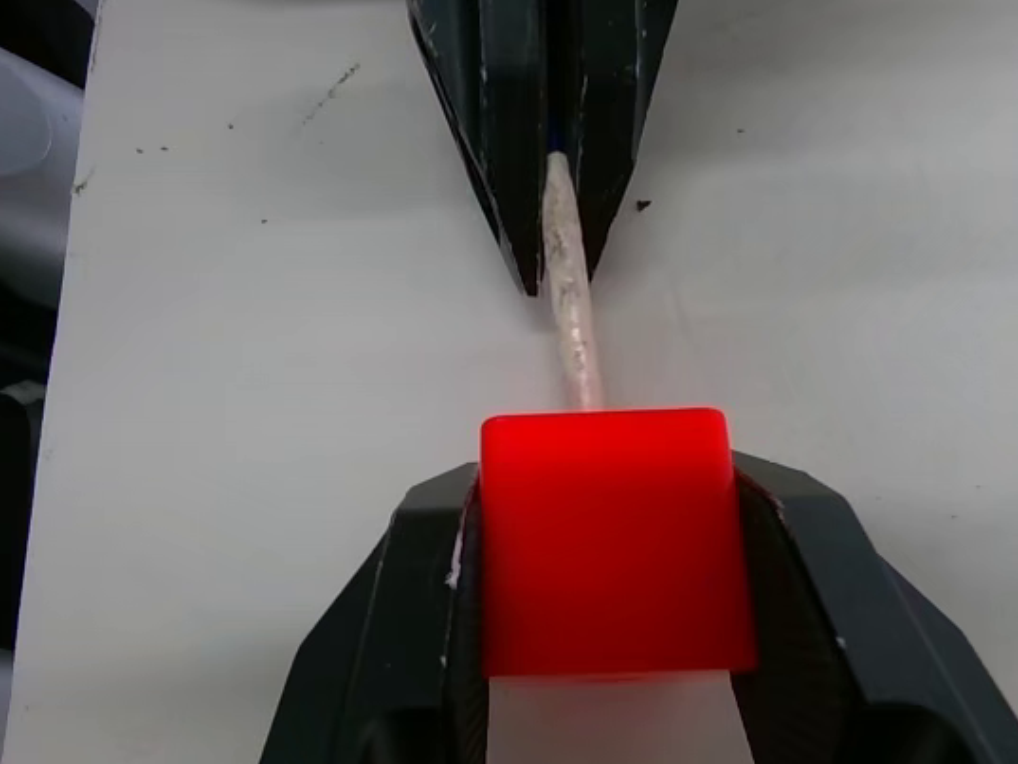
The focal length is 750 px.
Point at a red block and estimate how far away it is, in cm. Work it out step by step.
Pixel: (613, 575)
Endpoints: (611, 411), (619, 673)
Apparent span = sqrt((619 - 611)^2 + (673 - 411)^2) = 262 px
True span ≈ 2.8 cm
Depth = focal length * true span / apparent span = 750 * 2.8 / 262 = 8.0 cm
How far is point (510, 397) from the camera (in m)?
0.107
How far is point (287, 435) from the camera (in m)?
0.107
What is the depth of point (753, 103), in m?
0.122
